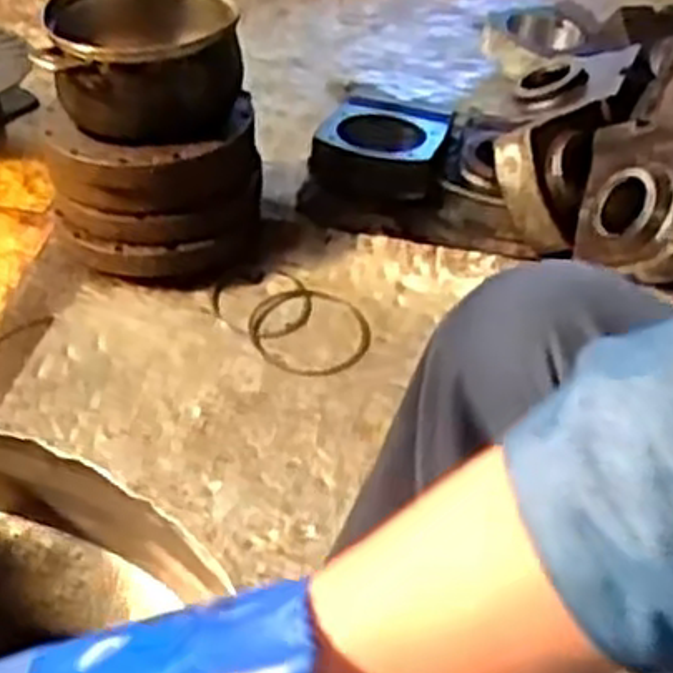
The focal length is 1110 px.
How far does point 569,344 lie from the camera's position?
0.498m

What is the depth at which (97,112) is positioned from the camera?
1084mm

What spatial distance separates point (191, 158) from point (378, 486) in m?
0.530

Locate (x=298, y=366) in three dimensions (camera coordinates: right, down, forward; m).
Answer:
(-0.039, 0.030, 1.104)

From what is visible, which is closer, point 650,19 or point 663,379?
point 663,379

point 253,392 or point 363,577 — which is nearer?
point 363,577

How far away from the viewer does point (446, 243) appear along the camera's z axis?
4.038 ft

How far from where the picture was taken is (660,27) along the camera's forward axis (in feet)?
4.373

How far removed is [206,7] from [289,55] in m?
0.302

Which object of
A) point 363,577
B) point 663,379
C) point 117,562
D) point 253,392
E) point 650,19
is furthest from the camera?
point 650,19

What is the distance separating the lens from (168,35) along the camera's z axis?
3.648 ft

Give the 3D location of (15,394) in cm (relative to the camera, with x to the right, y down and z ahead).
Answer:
(-30.3, 5.5, 102.3)

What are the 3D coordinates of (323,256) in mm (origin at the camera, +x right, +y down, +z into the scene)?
(-15, -84, 1174)

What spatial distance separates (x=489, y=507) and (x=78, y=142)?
2.720 ft

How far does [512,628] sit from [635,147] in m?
0.872

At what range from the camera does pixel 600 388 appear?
35.1 centimetres

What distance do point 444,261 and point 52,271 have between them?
0.415 metres

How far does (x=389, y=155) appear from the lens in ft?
3.988

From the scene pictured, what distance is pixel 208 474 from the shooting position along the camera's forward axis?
101.3cm

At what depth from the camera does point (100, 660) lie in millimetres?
383

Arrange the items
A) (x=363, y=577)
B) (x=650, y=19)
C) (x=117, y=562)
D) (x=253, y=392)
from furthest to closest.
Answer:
(x=650, y=19) → (x=253, y=392) → (x=117, y=562) → (x=363, y=577)

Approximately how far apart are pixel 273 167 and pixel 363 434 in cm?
39.7

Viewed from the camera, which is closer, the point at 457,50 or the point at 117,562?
the point at 117,562
